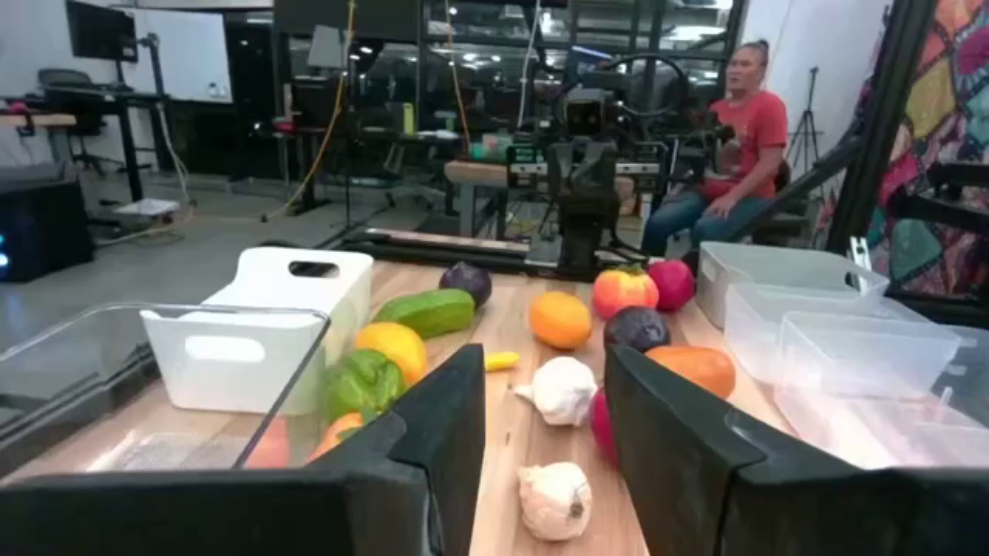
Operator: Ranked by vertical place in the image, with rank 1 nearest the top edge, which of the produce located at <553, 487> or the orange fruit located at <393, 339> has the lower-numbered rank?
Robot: the orange fruit
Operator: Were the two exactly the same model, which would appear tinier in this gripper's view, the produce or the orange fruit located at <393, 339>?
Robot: the orange fruit
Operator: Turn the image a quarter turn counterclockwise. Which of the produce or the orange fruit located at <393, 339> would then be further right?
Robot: the produce
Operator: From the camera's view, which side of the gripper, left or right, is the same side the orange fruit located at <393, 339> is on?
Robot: left
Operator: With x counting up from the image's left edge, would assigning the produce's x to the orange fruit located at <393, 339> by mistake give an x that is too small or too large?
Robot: too large
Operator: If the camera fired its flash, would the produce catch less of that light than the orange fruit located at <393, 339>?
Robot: no
